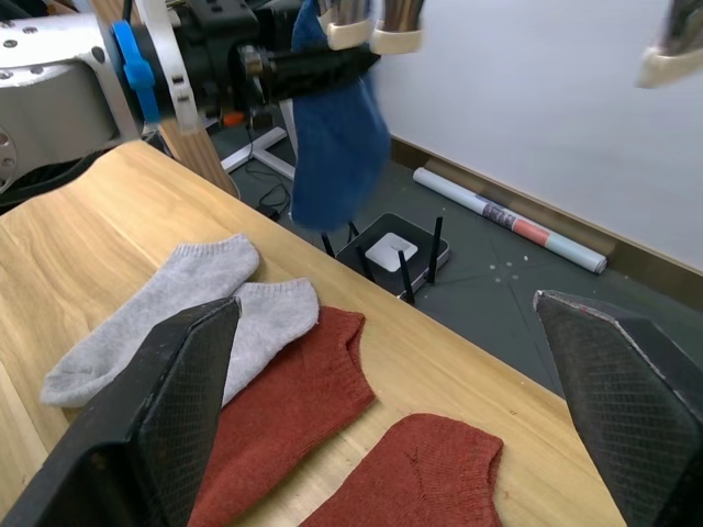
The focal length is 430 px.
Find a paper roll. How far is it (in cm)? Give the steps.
Pixel: (505, 217)
Opposite edges: (414, 172), (604, 267)
Size in pixels = √((604 - 414)² + (267 - 172)²) = 212 px
Physical size ≈ 62.6 cm
Depth = focal length · physical size / size in pixels = 430 · 62.6 / 212 = 127.0 cm
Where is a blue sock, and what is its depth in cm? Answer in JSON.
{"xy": [334, 131], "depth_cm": 27.4}
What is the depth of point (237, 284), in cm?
34.6
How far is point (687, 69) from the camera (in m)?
0.124
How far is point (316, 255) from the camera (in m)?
0.372
